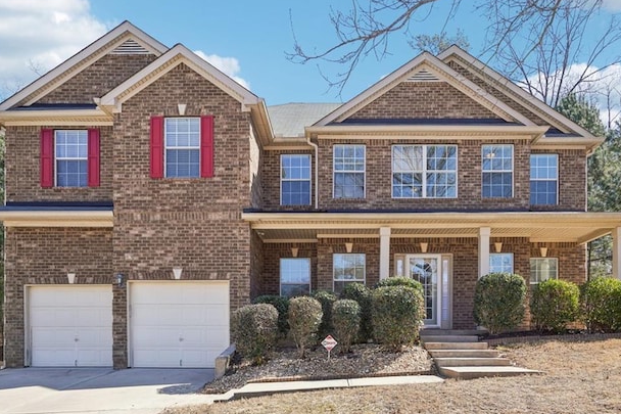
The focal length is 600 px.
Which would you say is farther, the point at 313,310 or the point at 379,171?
the point at 379,171

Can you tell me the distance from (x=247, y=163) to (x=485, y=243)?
20.2 feet

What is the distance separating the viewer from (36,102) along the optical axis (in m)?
16.2

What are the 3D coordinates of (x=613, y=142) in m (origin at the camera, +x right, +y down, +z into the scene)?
(12.90, -2.74, 25.79)

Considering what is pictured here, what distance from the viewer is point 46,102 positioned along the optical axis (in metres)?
16.2

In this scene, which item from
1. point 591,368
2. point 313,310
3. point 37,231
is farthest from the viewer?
point 37,231

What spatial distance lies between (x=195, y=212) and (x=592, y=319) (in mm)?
9628

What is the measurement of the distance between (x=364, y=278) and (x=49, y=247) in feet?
27.2

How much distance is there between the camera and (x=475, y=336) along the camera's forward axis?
45.0 ft

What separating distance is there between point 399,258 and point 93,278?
813cm

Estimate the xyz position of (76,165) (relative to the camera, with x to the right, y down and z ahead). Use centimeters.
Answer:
(-611, -109, 1576)

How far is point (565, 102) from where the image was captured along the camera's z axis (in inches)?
993

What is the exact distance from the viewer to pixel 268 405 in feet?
30.3

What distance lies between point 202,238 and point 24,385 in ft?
15.9

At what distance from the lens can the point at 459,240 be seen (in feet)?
54.8

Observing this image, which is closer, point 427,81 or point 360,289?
point 360,289

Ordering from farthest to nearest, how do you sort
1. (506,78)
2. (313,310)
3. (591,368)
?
(313,310)
(591,368)
(506,78)

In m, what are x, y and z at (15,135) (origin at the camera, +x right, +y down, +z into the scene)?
(-7.69, -1.86, 15.77)

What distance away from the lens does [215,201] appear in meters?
14.3

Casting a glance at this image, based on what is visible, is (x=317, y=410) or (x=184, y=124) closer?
(x=317, y=410)

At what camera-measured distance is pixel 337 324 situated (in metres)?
12.5

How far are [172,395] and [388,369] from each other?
4.06 metres

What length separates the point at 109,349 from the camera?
1517 centimetres
